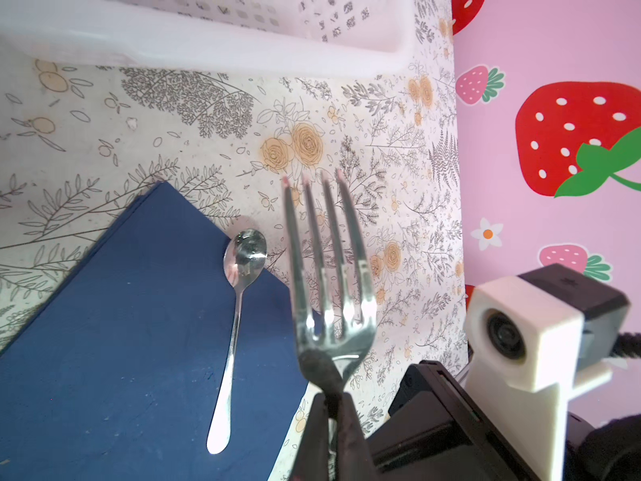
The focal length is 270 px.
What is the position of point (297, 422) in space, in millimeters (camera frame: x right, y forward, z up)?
(-22, 259, -168)

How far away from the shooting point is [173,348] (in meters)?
0.191

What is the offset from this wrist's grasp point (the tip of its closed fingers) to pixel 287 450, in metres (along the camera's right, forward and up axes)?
(-0.035, 0.159, -0.133)

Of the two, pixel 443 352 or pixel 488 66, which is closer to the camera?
pixel 443 352

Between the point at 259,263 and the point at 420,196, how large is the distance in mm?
298

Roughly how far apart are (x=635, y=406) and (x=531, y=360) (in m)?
0.577

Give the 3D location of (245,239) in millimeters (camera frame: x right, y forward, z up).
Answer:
(-58, 212, 0)

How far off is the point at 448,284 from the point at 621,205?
279 millimetres

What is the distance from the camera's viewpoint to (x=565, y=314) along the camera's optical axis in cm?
8.4

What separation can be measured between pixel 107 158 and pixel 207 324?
12.0 centimetres

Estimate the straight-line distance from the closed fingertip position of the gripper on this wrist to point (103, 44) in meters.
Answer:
0.134

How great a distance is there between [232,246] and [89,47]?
13.4 cm

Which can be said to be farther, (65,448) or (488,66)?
(488,66)

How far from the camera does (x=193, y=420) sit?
0.198 meters

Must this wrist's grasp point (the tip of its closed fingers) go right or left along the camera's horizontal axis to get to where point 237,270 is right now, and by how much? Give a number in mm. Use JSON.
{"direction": "left", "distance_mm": 68}

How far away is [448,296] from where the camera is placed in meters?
0.482

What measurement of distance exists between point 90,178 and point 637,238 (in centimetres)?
65.9

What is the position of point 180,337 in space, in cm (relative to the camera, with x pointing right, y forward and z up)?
(-9.9, 19.5, -6.5)

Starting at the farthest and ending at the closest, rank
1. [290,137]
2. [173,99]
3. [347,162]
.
1. [347,162]
2. [290,137]
3. [173,99]

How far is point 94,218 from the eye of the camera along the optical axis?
0.170m

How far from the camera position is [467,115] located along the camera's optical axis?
561 mm

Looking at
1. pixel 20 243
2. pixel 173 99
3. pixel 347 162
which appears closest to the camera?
pixel 20 243

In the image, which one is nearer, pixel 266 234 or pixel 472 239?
pixel 266 234

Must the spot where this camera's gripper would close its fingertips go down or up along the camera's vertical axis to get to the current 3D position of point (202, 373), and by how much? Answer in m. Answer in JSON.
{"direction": "down", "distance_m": 0.038}

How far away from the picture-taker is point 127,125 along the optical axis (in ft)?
0.601

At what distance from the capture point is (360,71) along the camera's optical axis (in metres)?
0.172

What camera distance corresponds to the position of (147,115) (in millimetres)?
191
